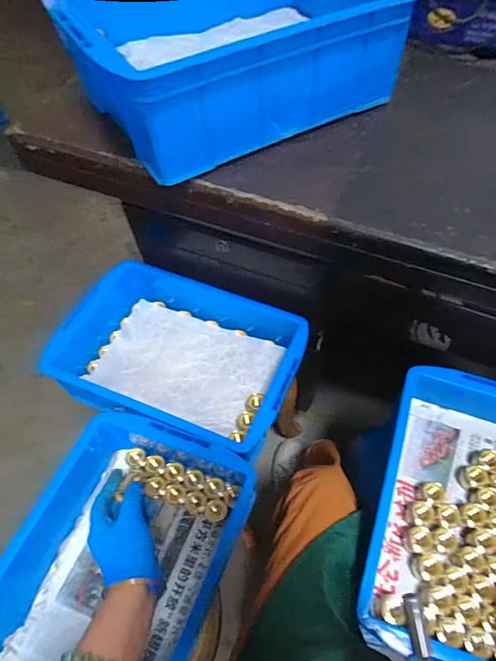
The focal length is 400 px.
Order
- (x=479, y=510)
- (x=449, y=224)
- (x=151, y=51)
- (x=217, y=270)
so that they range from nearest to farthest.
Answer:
(x=449, y=224) < (x=479, y=510) < (x=151, y=51) < (x=217, y=270)

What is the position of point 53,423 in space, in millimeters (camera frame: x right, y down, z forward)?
(-664, 335, 1408)

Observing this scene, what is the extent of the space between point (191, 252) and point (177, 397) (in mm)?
231

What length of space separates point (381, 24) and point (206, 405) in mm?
523

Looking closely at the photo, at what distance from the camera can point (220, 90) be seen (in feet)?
1.381

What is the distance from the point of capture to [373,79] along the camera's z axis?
50.6 centimetres

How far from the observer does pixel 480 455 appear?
518 mm

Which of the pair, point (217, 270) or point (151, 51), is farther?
point (217, 270)

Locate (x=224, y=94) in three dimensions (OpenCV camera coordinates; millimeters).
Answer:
(-19, -227, 427)

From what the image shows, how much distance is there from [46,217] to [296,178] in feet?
4.522

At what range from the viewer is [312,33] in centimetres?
43.5

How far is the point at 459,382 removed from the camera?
54.1cm

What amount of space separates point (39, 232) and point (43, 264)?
13.5cm

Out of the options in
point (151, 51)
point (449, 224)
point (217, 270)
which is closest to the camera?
point (449, 224)

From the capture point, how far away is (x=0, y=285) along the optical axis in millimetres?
1450

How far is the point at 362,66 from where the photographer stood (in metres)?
0.490

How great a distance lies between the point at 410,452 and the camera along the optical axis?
547 mm

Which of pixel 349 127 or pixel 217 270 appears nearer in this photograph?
pixel 349 127

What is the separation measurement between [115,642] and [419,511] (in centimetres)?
37.4

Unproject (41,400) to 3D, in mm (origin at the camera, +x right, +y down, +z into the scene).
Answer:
(-693, 251, 1402)

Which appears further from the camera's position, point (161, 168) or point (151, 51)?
point (151, 51)

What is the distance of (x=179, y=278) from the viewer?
740 mm

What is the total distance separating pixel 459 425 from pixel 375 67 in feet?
1.592
